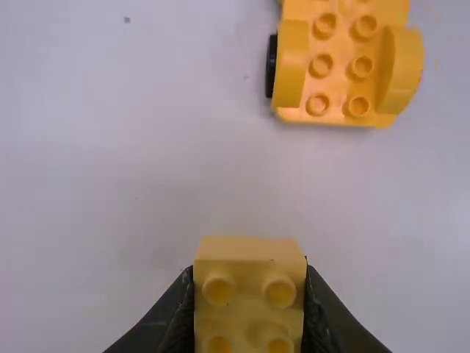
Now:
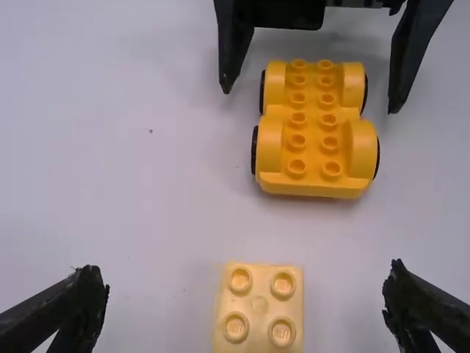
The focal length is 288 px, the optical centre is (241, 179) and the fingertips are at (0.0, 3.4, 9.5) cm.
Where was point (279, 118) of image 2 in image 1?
[304, 27]
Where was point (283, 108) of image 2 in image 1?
[309, 3]
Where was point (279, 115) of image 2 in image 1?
[304, 22]
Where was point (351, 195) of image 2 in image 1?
[374, 126]
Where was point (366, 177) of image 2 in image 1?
[396, 113]
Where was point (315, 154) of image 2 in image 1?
[342, 81]
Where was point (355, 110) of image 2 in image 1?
[403, 12]
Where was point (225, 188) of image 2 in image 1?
[235, 108]
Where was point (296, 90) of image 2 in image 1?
out of view
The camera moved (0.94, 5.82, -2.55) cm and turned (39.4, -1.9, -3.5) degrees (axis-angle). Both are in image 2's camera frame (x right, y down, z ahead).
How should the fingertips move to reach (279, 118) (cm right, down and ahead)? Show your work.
Match in image 1: (304, 27)
Lens distortion: small
Without the rotation = (304, 27) rotated by (-39.4, 1.9, 3.5) degrees = (310, 242)
Disparity in y = 242 - 118 = 124 px
Pixels from centre = 242 - 179 = 63 px
Depth = (focal length * move down - pixels from centre * move ahead) / disparity = (288 * 5.82 - 63 * (-2.55)) / 124 = (1676.16 - (-160.65)) / 124 = 1836.81 / 124 = 14.8 cm
Right of the camera = (x - centre x) * depth / focal length = (279 - 241) * 14.8 / 288 = 2.0 cm
Down from the camera = (y - centre y) * depth / focal length = (118 - 179) * 14.8 / 288 = -3.1 cm
Offset = (right, down, depth) - fingertips = (2.0, -3.1, 14.8) - (0.0, 3.4, 9.5) = (2.0, -6.5, 5.3) cm
If I closed now, would that point be between the fingertips? no
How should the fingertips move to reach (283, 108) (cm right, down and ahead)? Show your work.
Match in image 1: (309, 3)
Lens distortion: small
Without the rotation = (309, 3) rotated by (-39.4, 1.9, 3.5) degrees = (313, 223)
Disparity in y = 223 - 108 = 115 px
Pixels from centre = 223 - 179 = 44 px
Depth = (focal length * move down - pixels from centre * move ahead) / disparity = (288 * 5.82 - 44 * (-2.55)) / 115 = (1676.16 - (-112.2)) / 115 = 1788.36 / 115 = 15.6 cm
Right of the camera = (x - centre x) * depth / focal length = (283 - 241) * 15.6 / 288 = 2.3 cm
Down from the camera = (y - centre y) * depth / focal length = (108 - 179) * 15.6 / 288 = -3.8 cm
Offset = (right, down, depth) - fingertips = (2.3, -3.8, 15.6) - (0.0, 3.4, 9.5) = (2.3, -7.2, 6.1) cm
If I closed now, would that point be between the fingertips? no
